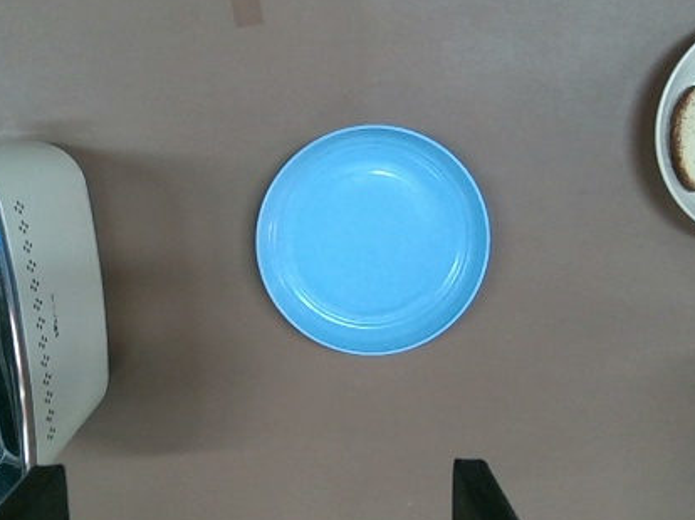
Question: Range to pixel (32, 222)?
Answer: approx. 43.0 centimeters

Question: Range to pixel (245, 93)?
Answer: approx. 55.1 centimeters

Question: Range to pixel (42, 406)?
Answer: approx. 43.1 centimeters

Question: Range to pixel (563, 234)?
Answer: approx. 59.1 centimeters

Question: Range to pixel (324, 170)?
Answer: approx. 55.6 centimeters

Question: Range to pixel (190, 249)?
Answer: approx. 57.4 centimeters

